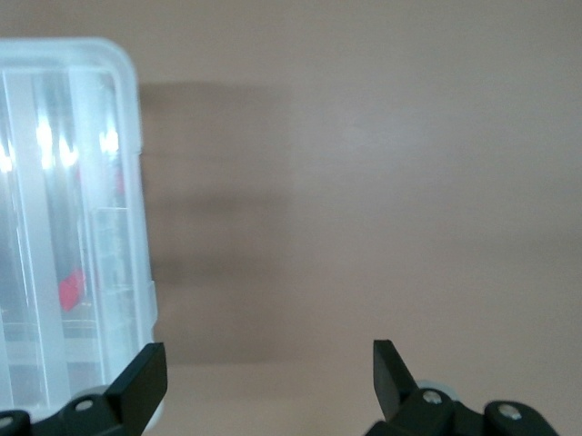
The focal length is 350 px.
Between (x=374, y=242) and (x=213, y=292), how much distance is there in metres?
0.26

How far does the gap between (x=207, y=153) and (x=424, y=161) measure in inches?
12.37

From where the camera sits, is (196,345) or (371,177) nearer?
(371,177)

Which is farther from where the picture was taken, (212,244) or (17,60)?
(212,244)

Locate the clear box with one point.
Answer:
(128, 109)

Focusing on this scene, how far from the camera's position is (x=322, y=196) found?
51.8cm

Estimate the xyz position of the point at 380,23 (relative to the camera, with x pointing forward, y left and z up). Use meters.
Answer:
(0.484, -0.121, 0.272)

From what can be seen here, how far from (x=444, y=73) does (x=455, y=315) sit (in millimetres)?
363

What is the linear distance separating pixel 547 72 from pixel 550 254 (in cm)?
26.8

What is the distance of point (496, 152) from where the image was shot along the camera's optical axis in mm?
510

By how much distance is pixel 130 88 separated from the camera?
313 mm

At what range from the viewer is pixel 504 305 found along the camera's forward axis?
0.54 meters

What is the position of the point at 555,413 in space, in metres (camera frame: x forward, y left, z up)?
(0.571, -0.428, -0.318)

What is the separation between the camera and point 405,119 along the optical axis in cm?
50.2

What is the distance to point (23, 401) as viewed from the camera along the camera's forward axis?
1.330 feet

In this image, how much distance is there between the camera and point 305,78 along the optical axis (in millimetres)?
494

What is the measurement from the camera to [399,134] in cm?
50.6

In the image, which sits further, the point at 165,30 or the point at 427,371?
the point at 427,371
